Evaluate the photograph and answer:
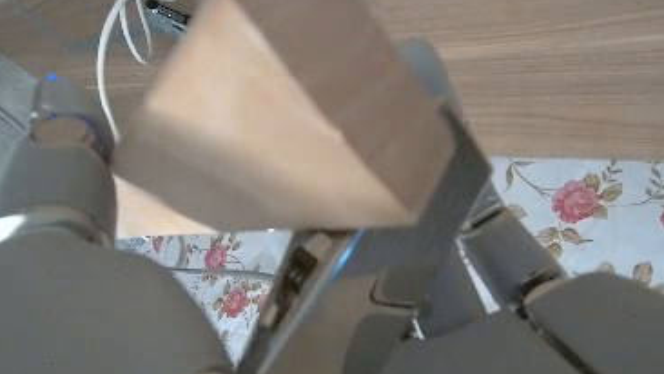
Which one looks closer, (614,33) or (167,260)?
(614,33)

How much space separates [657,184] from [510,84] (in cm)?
18.7

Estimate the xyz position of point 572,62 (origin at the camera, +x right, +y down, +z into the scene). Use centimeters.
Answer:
(21.2, -9.8, 36.7)

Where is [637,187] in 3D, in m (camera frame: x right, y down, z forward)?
(0.327, 0.002, 0.429)

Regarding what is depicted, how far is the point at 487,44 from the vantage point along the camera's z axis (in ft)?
1.254

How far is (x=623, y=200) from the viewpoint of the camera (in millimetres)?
430

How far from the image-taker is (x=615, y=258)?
1.331 ft

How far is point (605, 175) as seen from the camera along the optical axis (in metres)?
0.452

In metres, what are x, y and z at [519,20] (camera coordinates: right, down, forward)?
(0.157, -0.125, 0.352)

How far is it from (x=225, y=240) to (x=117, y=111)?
13.39 inches

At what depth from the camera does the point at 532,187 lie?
485mm

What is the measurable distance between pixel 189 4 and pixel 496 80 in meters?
0.341

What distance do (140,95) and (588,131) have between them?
0.683 meters

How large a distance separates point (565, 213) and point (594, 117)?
0.100 meters

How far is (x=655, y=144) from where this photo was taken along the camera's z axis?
41.3 cm

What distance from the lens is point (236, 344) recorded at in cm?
61.3

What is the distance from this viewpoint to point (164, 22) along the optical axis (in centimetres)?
50.0

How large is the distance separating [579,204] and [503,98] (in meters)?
0.143

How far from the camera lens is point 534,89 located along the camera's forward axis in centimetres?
40.9
